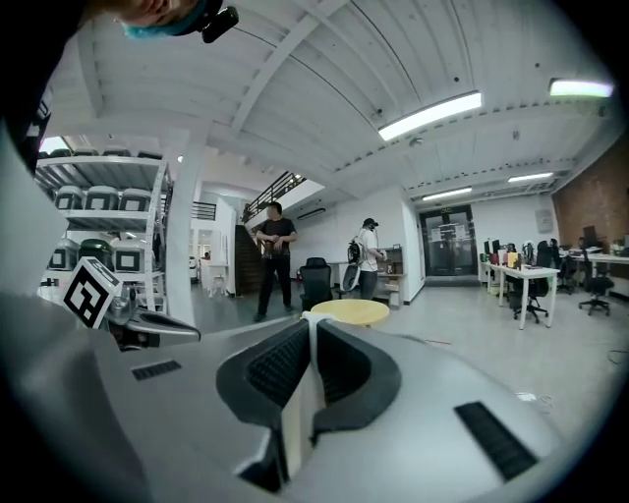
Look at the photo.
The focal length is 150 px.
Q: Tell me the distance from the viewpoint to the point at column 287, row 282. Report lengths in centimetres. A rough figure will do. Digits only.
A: 238
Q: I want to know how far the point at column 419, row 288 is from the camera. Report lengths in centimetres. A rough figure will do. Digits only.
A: 363
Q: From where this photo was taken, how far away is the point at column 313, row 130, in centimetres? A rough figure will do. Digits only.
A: 173
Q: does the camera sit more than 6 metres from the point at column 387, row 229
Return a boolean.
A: false
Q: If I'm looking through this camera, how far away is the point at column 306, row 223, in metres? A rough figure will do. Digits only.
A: 5.38
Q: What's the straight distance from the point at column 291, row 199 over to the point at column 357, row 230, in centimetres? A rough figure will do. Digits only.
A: 199
